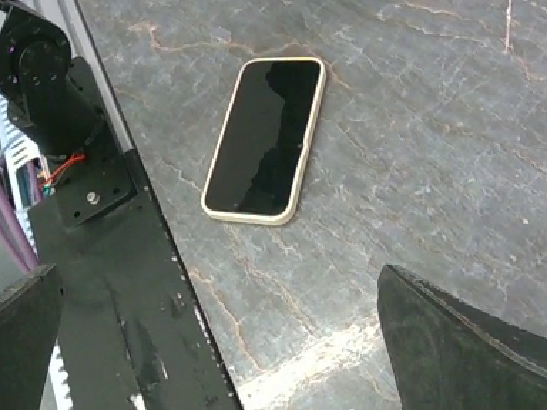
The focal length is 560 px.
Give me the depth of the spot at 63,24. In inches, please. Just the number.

24.3

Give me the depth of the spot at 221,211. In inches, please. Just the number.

16.8

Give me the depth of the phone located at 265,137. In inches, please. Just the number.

17.5

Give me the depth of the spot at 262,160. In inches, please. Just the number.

17.2

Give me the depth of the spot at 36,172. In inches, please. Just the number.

20.7

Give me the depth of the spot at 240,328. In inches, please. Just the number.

15.4

